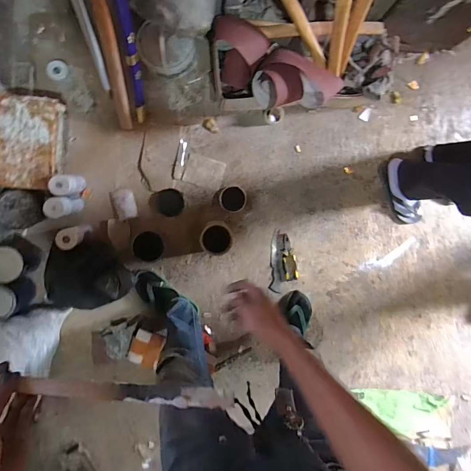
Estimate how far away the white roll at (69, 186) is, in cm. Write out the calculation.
Opposite edges: (47, 185), (86, 185)
Actual size ≈ 12.7 cm
Size in the image = 86 − 47 = 39 px
Focal length ≈ 330 px
Distance = focal length × actual size ÷ size in the image = 330 × 12.7 ÷ 39 = 107.5 cm
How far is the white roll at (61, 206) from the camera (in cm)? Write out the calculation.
Opposite edges: (42, 208), (83, 207)
Actual size ≈ 13.3 cm
Size in the image = √((83 − 42)² + (208 − 207)²) = 41 px
Distance = focal length × actual size ÷ size in the image = 330 × 13.3 ÷ 41 = 107.0 cm
